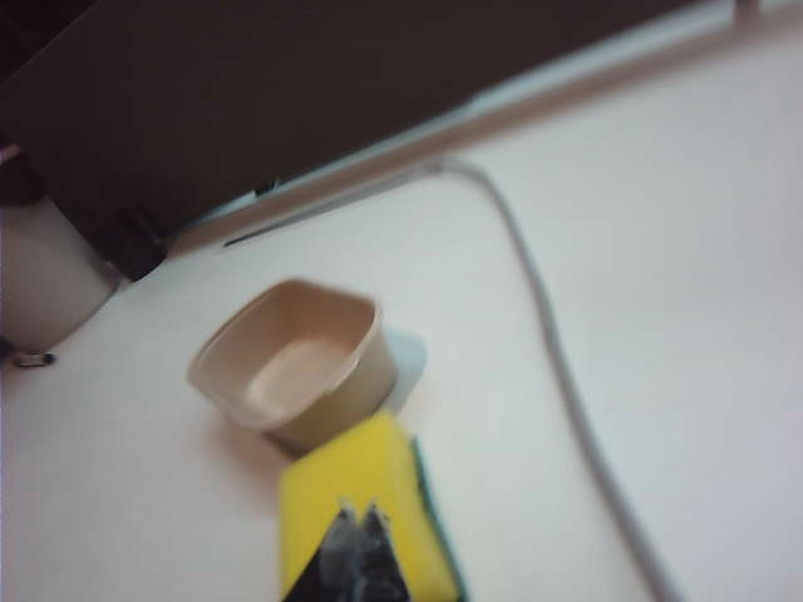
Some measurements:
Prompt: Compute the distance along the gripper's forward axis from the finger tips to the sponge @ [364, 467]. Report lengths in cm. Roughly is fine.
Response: 13

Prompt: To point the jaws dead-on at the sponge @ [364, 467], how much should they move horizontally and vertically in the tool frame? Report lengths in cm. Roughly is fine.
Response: left: 1, down: 13

